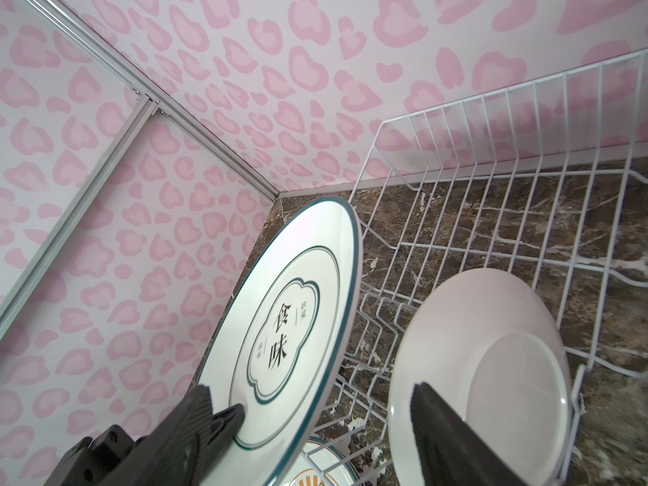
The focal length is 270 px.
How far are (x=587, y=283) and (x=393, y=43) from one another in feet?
1.118

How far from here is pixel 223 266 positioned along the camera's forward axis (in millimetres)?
799

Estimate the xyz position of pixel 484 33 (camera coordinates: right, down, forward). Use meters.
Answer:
(0.176, -0.216, 0.313)

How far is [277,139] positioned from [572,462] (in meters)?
0.648

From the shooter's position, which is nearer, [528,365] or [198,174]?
[528,365]

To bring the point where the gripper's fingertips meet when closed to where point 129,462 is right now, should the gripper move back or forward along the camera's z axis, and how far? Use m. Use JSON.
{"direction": "back", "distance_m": 0.036}

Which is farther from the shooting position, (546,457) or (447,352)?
(546,457)

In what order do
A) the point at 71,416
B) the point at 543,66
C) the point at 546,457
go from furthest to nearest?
the point at 71,416
the point at 543,66
the point at 546,457

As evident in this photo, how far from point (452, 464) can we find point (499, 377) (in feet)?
0.605

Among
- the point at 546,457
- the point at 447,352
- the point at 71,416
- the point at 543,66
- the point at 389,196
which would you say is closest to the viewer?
the point at 447,352

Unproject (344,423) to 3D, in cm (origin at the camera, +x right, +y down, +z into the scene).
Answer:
(2.7, 24.3, 39.4)

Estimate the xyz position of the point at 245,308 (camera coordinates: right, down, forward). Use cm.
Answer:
(-7.7, 5.9, 25.8)

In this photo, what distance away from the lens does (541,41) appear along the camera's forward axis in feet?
0.988

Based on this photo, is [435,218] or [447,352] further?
[435,218]

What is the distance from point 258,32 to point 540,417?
1.800ft

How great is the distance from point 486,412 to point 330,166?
0.526 m

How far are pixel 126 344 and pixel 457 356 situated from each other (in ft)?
2.462

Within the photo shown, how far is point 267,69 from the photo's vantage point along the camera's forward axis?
1.537 ft

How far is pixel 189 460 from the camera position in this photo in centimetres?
7.8

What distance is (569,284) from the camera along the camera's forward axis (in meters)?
0.309

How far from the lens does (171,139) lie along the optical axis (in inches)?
26.73

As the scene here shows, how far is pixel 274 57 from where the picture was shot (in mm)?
442

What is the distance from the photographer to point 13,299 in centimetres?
48.1

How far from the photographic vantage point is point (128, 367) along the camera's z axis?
649mm

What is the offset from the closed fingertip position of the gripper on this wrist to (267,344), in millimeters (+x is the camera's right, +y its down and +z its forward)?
(-39, 21, 110)

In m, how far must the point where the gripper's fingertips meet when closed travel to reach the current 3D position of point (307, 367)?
0.054

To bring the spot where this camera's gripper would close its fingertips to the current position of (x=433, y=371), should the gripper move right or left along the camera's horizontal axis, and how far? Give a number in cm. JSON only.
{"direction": "right", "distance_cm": 8.2}
